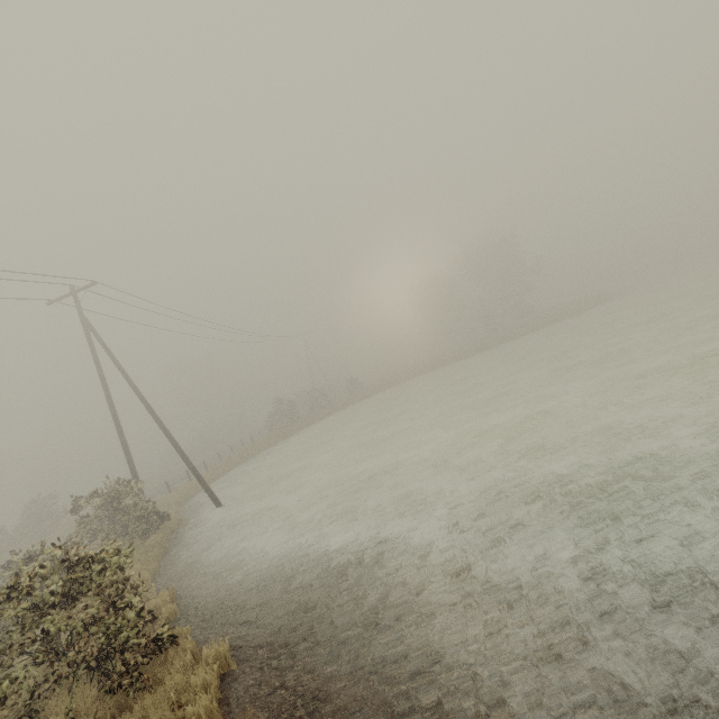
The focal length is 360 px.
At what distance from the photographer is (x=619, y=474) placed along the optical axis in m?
6.75

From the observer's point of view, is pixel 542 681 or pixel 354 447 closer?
pixel 542 681

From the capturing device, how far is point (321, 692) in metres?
4.37

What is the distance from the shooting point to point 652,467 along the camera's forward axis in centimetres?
657

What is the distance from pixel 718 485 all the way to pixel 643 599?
274 centimetres

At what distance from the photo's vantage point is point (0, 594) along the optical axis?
4941 mm

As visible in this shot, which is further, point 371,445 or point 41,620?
point 371,445

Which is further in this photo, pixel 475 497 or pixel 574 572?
pixel 475 497

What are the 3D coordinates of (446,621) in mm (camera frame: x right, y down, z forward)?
(1150, 3466, 4750)

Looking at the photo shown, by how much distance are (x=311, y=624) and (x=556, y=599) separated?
3675mm

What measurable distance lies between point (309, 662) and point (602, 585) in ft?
13.0

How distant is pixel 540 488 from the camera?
7336mm

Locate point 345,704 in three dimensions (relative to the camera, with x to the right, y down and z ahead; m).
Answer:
(-0.16, 3.93, 4.09)

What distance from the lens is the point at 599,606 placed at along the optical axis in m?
4.15

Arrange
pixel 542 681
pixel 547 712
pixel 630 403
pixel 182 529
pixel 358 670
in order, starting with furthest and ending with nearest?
pixel 182 529, pixel 630 403, pixel 358 670, pixel 542 681, pixel 547 712

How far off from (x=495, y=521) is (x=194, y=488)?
22429 millimetres

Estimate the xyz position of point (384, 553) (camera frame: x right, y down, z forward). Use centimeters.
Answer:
(50, 380, 705)

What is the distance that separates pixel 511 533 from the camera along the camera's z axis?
617 cm

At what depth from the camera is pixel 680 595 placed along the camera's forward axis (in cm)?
391

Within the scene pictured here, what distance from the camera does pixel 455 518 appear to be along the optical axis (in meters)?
7.39

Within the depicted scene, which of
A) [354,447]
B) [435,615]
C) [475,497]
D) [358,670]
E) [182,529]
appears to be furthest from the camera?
[354,447]

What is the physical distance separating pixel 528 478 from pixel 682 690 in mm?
5037
